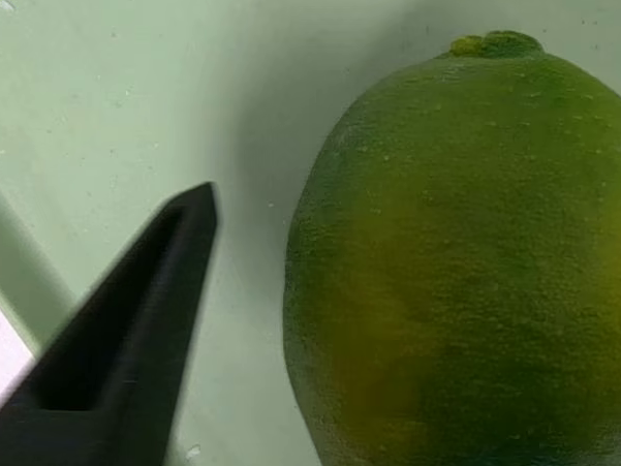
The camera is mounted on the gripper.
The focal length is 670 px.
Operator: Measure the spot at (472, 45) to the spot at (376, 152), straight line. Answer in inches. Format: JSON
Robot: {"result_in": 1.1}
Operator: Give the depth of the spot at (516, 291) relative to the camera. Answer in inches. Format: JSON
Robot: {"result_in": 3.2}
Operator: How far away does the spot at (472, 45) sit from the point where this was shot? Answer in inches. Format: JSON
Robot: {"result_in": 3.9}
Operator: What's the z-distance of the spot at (66, 393) from the camera? Answer in inches. Format: JSON
Robot: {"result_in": 3.2}
Operator: From this vantage point, how far off is the spot at (458, 307)? Answer in inches. Format: JSON
Robot: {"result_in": 3.3}
Operator: what depth is the spot at (376, 152) at
Answer in inches. Format: JSON
Robot: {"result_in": 3.4}
